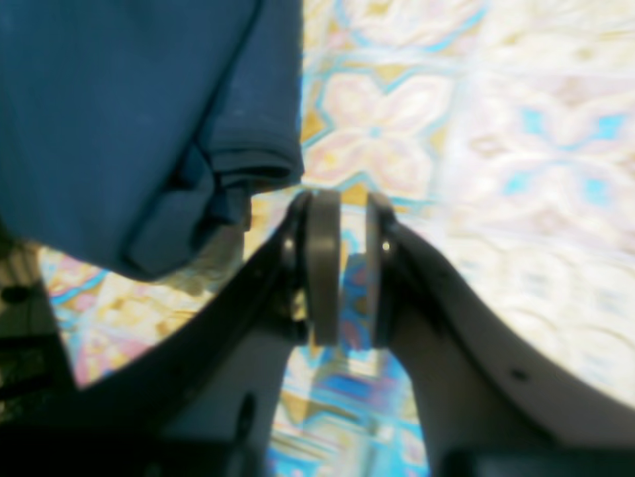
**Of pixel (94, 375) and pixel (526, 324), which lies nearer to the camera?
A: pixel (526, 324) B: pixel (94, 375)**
A

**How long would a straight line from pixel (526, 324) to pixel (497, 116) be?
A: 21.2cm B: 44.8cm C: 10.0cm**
C

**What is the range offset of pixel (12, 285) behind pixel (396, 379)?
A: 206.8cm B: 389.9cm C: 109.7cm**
C

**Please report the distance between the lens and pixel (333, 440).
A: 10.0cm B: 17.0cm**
B

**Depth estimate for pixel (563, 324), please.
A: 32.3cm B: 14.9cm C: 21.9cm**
B

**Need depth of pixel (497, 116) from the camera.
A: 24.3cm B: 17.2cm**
B

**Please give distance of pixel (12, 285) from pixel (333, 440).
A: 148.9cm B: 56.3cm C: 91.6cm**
A

